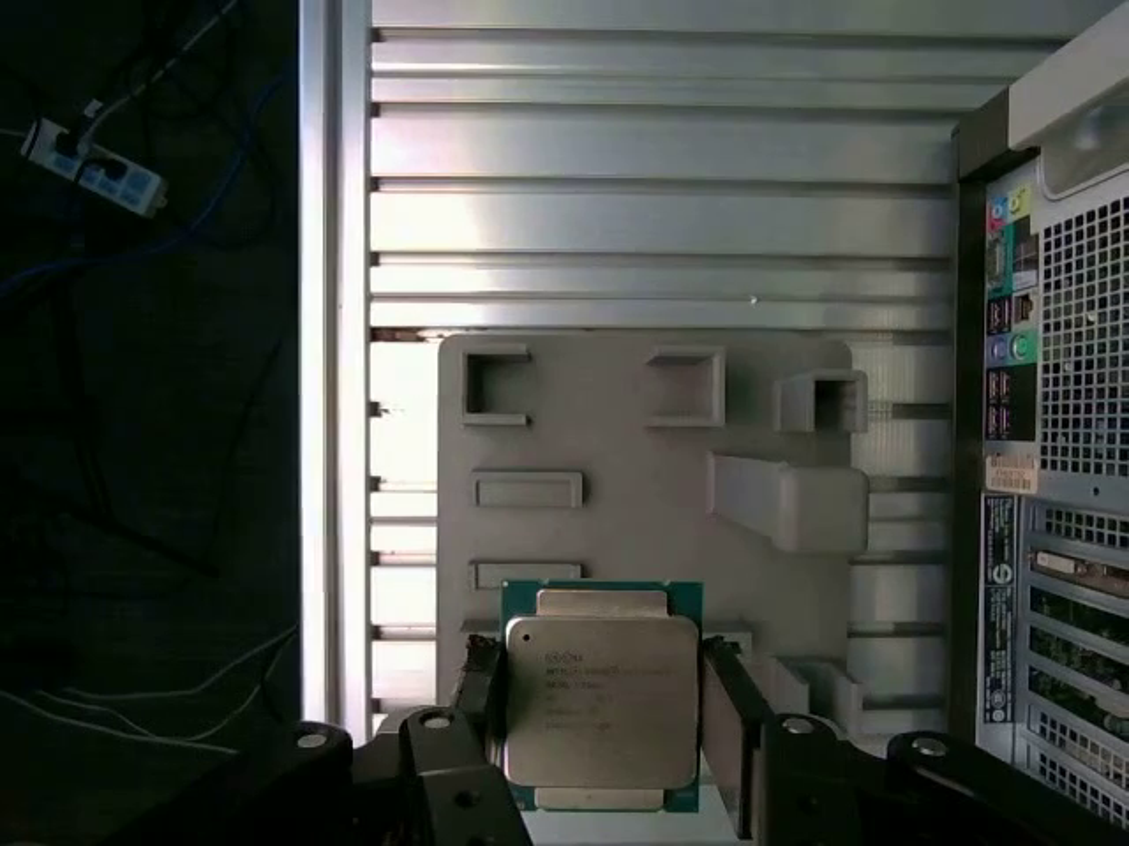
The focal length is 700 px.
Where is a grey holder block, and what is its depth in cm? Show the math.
Position in the image: (808, 510)
Opposite edges: (783, 548), (791, 465)
Span in the image = sqrt((791 - 783)^2 + (548 - 465)^2) = 83 px
Actual span: about 2.7 cm
Distance = focal length * actual span / span in the image = 700 * 2.7 / 83 = 22.8 cm
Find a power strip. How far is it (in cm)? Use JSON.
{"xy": [138, 189], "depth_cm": 116.6}
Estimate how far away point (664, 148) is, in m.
0.367
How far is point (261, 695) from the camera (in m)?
1.200
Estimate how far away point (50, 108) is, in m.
1.171
